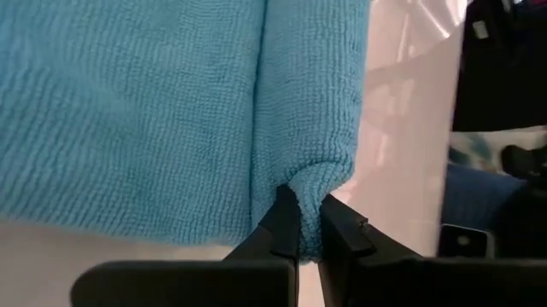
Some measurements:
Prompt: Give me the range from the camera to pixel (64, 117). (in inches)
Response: 3.5

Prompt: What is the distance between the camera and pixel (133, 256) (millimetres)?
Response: 105

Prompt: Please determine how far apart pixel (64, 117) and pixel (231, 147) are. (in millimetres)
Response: 60

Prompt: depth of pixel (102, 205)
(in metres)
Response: 0.094

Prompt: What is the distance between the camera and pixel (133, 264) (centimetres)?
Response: 3.5

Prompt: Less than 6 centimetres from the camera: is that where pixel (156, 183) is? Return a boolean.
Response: False

